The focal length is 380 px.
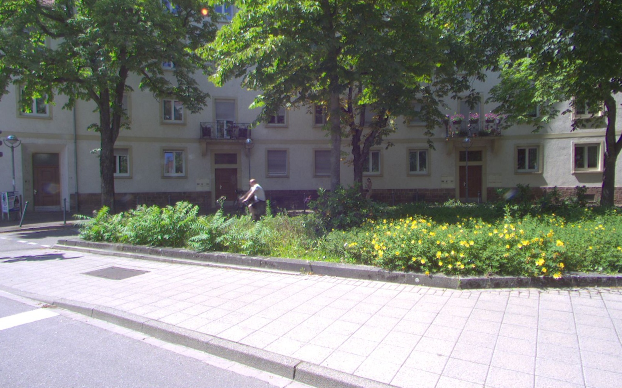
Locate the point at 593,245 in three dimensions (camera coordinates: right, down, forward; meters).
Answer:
(3.77, 0.67, 5.20)

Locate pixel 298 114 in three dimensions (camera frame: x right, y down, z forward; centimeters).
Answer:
(-78, -486, 2406)

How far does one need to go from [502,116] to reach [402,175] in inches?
271

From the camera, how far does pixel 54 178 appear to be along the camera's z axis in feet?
66.8

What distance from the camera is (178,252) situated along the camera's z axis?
7575 millimetres

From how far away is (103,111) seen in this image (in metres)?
17.3

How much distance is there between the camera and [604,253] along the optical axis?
514 centimetres

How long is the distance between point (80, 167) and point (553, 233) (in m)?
21.8

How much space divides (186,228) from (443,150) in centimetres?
1948

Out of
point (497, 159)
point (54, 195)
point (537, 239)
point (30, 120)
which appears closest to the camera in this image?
point (537, 239)

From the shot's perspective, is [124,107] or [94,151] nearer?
[94,151]

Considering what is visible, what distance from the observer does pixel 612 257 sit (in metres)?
4.99

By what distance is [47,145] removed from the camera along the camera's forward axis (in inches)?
775

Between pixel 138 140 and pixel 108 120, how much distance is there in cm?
407

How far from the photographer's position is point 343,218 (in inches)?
297

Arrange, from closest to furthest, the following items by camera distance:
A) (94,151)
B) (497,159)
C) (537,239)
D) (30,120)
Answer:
(537,239) < (94,151) < (30,120) < (497,159)

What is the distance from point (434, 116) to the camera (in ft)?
64.3

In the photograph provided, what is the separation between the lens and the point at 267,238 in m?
7.41

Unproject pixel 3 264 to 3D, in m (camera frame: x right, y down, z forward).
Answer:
(-6.46, 1.43, 7.83)

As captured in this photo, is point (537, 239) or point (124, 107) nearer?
point (537, 239)

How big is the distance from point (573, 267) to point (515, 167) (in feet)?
67.0

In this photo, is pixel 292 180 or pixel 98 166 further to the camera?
pixel 292 180

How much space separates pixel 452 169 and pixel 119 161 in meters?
19.9
